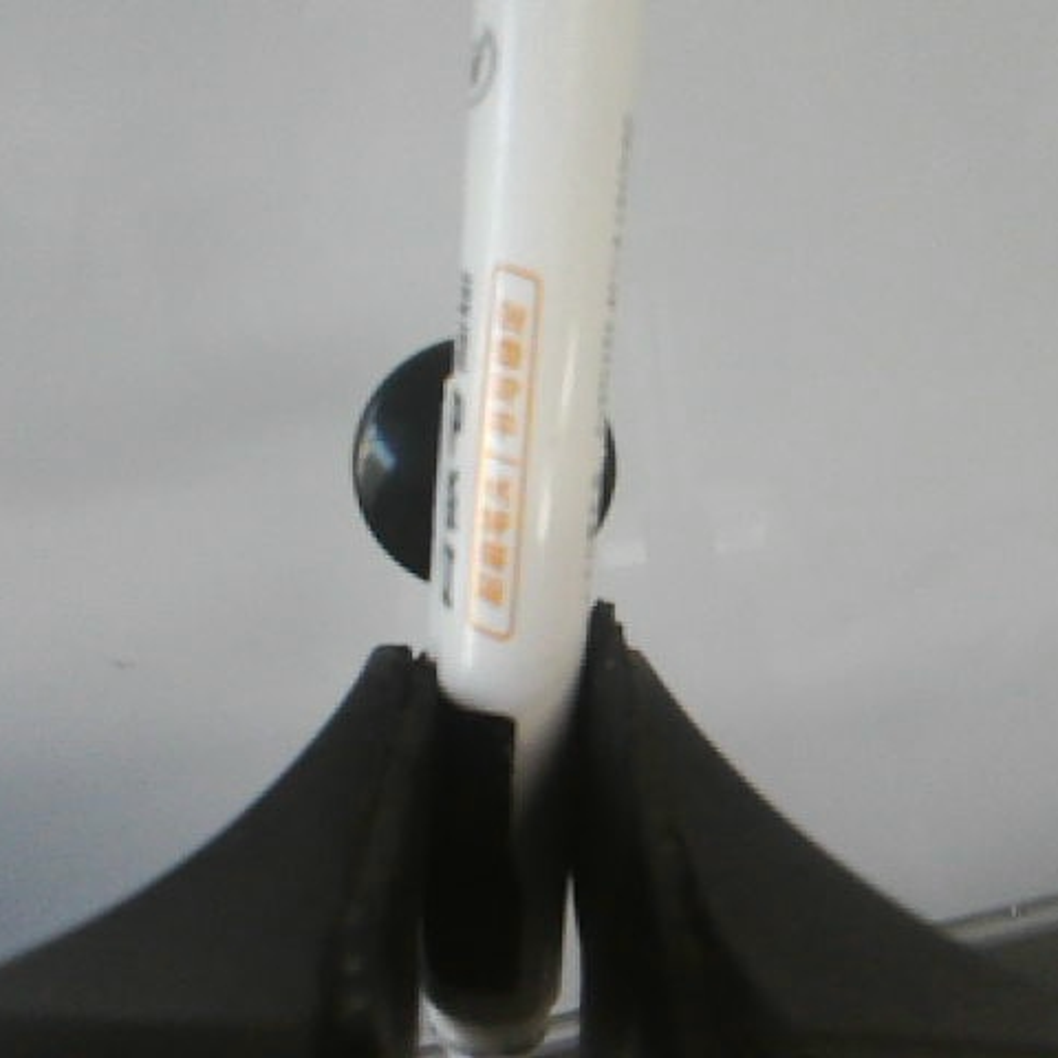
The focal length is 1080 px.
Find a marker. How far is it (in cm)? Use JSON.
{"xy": [549, 60], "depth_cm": 9.5}
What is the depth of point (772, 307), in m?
0.263
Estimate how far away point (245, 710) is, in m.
0.287
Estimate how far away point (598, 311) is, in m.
0.100
